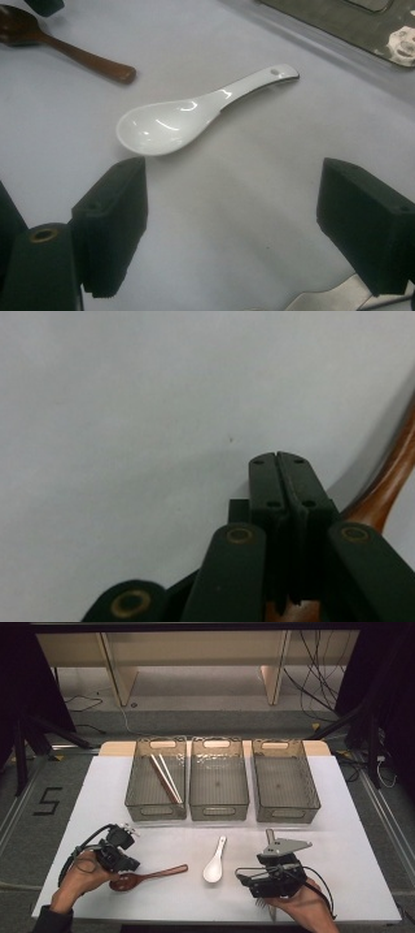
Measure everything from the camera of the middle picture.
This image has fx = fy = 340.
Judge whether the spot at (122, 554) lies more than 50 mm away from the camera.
yes
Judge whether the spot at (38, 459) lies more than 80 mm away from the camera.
yes
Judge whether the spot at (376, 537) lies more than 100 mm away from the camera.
no
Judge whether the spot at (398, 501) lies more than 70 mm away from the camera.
yes
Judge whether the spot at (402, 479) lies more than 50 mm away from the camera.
yes
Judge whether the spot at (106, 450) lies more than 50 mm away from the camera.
yes
